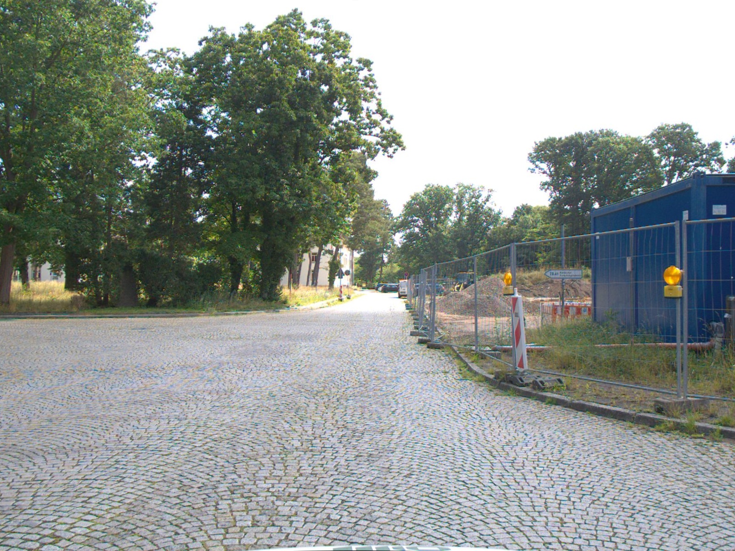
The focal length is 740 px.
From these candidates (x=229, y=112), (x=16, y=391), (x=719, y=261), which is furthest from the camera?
(x=229, y=112)

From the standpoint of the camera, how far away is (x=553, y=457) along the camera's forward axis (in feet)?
22.1

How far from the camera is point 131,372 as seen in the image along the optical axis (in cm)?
1334

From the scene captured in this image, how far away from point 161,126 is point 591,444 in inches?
1459

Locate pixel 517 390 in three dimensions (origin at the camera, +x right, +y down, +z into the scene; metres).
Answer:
(2.13, 1.55, 10.58)

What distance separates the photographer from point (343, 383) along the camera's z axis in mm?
11688

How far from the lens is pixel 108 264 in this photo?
3990 centimetres

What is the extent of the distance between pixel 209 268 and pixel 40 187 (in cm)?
1206

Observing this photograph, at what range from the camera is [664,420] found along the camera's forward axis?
7899 millimetres

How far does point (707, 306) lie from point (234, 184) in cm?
3047

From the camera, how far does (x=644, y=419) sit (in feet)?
26.7

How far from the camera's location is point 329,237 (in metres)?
46.4

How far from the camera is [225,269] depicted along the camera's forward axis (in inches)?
1764

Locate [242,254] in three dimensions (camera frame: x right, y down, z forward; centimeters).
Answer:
(-722, -116, 4282)

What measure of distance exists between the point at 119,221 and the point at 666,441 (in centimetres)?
3778

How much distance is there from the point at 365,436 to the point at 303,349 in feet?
31.9

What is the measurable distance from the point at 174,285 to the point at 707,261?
3422cm

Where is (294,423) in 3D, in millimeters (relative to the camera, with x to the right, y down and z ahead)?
(-809, 1564, 8200)

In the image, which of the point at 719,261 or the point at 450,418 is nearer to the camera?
the point at 450,418

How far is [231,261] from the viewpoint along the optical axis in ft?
158

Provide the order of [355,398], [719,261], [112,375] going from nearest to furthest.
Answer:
[355,398] < [719,261] < [112,375]

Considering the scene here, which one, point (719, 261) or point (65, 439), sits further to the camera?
point (719, 261)
